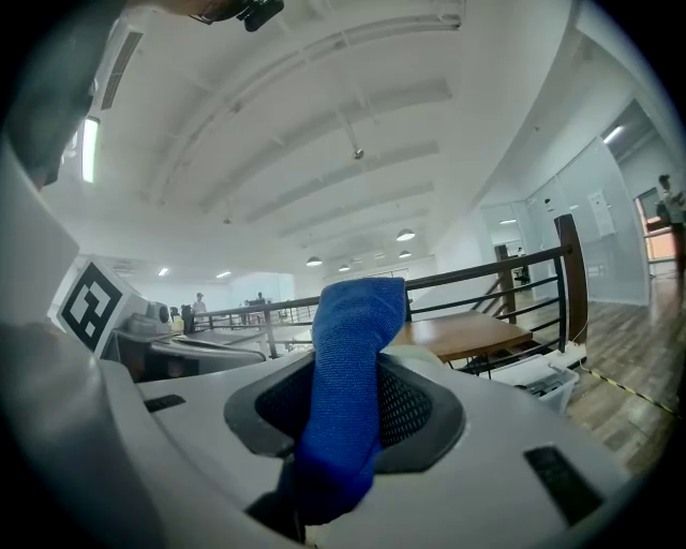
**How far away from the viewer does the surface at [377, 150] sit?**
The range from the camera to the surface at [377, 150] is 108.0 in.

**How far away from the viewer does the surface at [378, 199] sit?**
The range from the camera to the surface at [378, 199] is 166.4 in.

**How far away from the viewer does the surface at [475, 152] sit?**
The range from the camera to the surface at [475, 152] is 63.1 in.

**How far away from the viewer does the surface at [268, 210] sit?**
The range from the camera to the surface at [268, 210] is 157.9 in.

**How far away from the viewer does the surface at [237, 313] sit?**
The range from the camera to the surface at [237, 313] is 70.6 in.

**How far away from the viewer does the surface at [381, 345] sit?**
The range from the camera to the surface at [381, 345] is 3.8 in.

